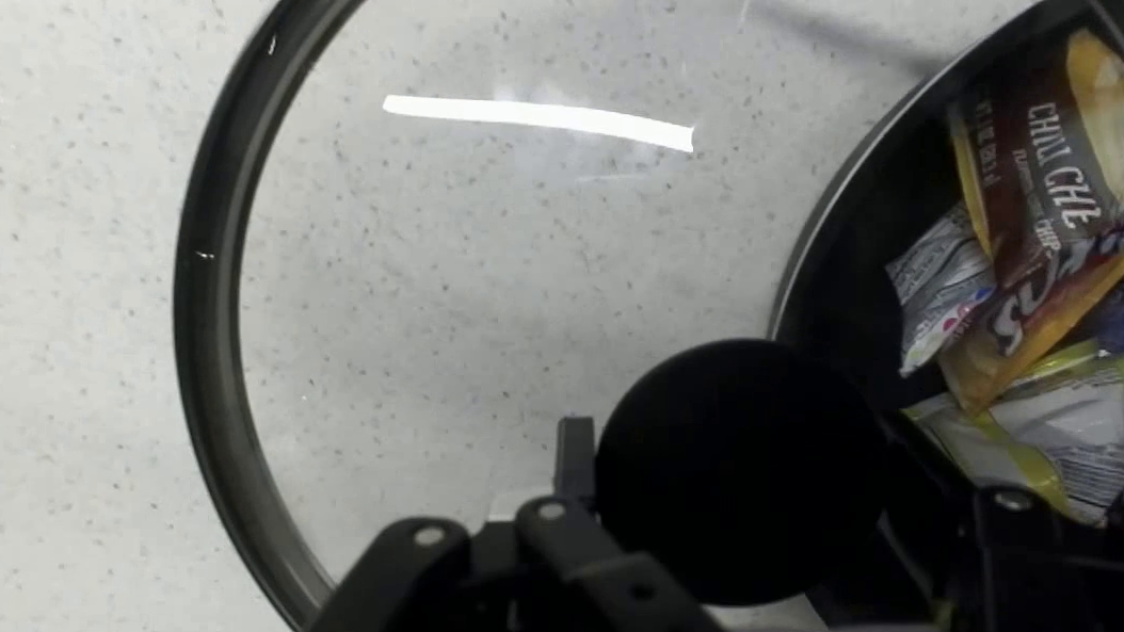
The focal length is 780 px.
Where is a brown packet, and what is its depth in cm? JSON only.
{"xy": [1059, 126], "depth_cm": 24.1}
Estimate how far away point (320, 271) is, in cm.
30.2
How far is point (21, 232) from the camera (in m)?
0.300
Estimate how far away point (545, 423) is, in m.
0.322
